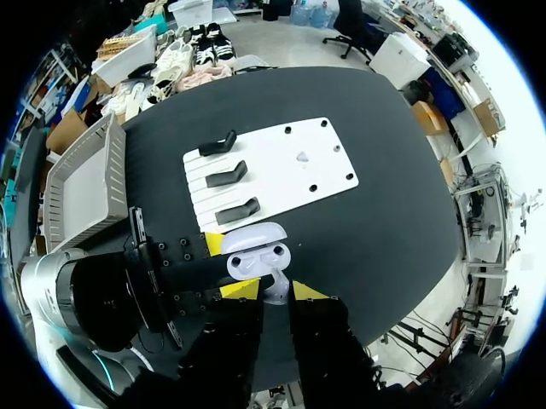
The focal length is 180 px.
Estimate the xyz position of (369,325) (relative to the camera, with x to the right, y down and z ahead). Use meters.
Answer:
(0.201, 0.242, 0.295)

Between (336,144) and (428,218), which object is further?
(428,218)

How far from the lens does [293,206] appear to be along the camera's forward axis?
0.983 feet

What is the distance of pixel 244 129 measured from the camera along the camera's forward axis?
12.40 inches

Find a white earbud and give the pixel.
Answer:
(274, 295)

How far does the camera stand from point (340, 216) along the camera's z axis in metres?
0.315

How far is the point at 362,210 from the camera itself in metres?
0.322

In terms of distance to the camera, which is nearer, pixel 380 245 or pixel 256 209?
pixel 256 209

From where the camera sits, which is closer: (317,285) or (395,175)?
(317,285)

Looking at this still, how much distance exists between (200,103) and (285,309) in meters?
0.449

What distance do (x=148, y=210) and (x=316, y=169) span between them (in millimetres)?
323

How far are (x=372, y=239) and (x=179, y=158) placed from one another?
40.4 cm

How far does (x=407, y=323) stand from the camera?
1028mm

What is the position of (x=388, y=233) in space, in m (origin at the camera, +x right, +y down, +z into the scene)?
(0.235, 0.040, 0.325)

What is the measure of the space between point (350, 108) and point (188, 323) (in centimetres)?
57.6

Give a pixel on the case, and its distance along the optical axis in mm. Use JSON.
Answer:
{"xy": [257, 256], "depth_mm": 129}

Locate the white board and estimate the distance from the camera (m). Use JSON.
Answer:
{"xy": [281, 170], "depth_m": 0.304}

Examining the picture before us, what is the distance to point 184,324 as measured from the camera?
255 millimetres

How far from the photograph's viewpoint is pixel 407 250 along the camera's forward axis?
1.073 feet

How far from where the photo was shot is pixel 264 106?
32.7 centimetres
